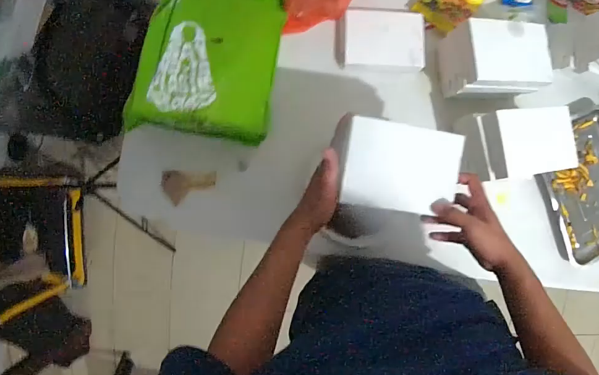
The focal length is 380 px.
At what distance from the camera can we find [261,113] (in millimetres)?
690

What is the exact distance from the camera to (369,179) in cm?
51.2

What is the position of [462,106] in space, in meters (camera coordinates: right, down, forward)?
(0.332, -0.174, 0.725)

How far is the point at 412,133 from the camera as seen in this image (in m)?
0.505

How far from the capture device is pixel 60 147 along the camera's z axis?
1233mm

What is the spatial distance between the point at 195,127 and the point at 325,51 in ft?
1.008

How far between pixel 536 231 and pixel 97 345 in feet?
6.219

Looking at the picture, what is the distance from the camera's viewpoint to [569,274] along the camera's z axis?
0.675 m

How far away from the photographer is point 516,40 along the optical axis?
1.891 ft

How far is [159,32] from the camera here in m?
0.622

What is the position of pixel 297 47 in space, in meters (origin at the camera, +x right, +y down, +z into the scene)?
(-0.015, -0.300, 0.787)

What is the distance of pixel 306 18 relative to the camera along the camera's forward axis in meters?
0.712

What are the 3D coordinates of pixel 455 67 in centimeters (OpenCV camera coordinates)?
(29.2, -23.9, 66.8)

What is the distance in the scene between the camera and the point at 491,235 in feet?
1.525
